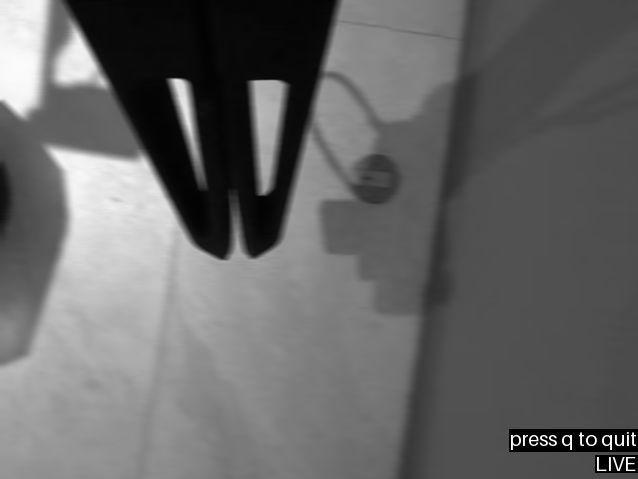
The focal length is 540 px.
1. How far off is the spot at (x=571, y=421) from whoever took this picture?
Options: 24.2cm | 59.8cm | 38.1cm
38.1cm
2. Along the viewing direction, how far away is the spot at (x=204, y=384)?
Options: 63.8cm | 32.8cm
63.8cm
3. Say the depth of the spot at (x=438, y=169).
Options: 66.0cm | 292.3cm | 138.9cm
66.0cm
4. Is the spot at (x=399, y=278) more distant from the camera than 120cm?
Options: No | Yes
No
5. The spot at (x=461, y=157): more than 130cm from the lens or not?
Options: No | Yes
No
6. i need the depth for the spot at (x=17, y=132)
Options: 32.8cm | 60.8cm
60.8cm
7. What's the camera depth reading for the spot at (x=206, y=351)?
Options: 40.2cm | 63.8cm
63.8cm
